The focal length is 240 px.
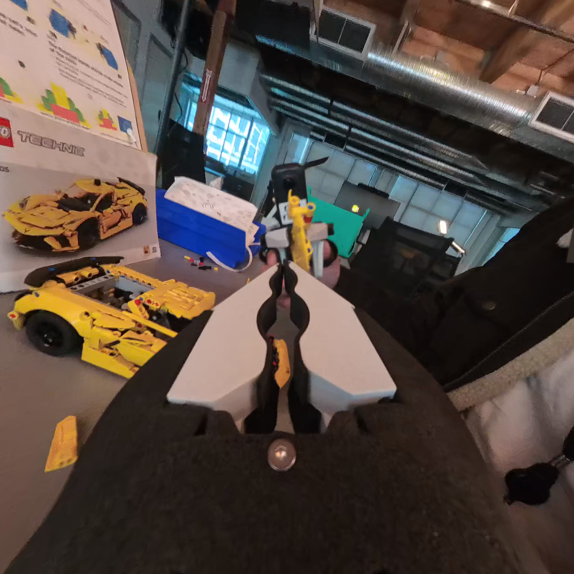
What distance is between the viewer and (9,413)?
6.81 inches

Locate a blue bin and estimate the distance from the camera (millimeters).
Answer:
(198, 230), 578 millimeters

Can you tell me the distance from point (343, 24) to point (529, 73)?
2.51 meters

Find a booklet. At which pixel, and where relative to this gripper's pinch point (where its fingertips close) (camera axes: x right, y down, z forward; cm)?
[77, 211], offset (-28.1, -8.7, 17.1)

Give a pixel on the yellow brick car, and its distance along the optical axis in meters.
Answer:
(108, 313), 0.226 meters

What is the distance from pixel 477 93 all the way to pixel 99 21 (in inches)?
154.27

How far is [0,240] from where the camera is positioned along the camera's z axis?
0.832ft

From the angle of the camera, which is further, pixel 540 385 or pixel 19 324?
pixel 540 385

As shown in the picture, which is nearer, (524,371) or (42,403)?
(42,403)

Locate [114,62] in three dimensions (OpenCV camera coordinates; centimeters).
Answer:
(-29.2, -37.9, 40.7)

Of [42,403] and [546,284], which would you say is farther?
[546,284]

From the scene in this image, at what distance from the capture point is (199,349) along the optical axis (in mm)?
78

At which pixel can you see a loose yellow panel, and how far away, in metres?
(62, 444), 0.164 metres

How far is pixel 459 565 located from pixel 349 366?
0.135 feet

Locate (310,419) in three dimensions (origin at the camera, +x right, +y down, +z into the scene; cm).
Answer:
(2.5, 14.0, 25.5)

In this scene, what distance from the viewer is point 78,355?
23.5 cm

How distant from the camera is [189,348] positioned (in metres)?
0.08

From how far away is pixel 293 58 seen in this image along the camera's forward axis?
14.533ft

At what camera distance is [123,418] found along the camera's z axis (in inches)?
2.34

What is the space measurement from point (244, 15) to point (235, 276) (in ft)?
2.47

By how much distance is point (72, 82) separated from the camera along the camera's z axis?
342mm
